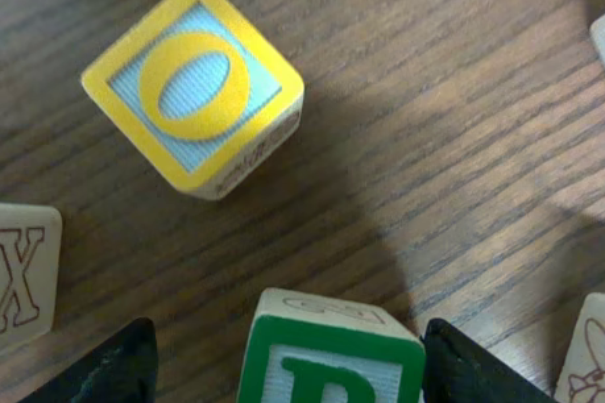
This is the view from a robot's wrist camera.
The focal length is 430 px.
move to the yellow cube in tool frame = 2 cm to the left / 6 cm up / 1 cm forward.
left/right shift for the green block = 1 cm to the right.
